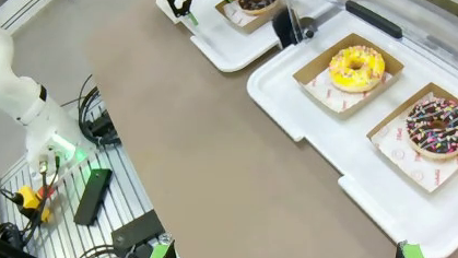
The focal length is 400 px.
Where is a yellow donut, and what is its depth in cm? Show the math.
Position in the image: (356, 69)
Endpoints: (329, 69), (384, 69)
Apparent span = 384 - 329 = 55 px
Real span ~ 9.1 cm
Depth = focal length * real span / apparent span = 400 * 9.1 / 55 = 66.2 cm
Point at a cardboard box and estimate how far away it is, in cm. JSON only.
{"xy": [341, 102], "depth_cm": 62.8}
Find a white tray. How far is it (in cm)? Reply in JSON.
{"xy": [438, 219], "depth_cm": 47.7}
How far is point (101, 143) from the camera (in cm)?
99.0
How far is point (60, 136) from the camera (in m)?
0.95
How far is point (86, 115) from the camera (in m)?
1.05
